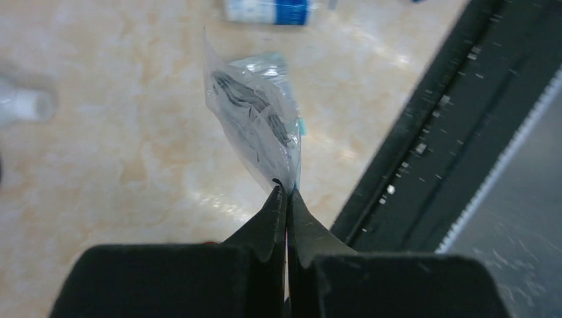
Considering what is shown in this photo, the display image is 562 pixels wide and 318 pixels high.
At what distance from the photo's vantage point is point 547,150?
0.378 m

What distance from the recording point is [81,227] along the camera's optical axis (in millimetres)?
323

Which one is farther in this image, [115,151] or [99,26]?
[115,151]

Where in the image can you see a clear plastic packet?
(256, 119)

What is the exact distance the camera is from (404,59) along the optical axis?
1.080ft

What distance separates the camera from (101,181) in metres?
0.314

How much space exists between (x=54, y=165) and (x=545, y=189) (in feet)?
2.022

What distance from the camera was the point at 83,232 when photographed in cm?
32.5

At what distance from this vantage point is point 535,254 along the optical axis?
1.376ft

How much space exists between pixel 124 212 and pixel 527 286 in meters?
0.580

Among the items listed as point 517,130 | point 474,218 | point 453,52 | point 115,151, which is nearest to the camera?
point 115,151

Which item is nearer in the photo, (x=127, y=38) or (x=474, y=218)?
(x=127, y=38)

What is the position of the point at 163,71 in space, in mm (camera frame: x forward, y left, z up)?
(296, 127, 91)

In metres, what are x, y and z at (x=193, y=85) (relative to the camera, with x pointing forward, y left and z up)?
(0.304, 0.098, 0.079)

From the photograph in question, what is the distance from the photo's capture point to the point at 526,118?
363 mm

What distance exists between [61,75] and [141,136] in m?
0.094

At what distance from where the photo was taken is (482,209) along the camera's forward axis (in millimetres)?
388

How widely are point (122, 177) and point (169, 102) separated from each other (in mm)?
99
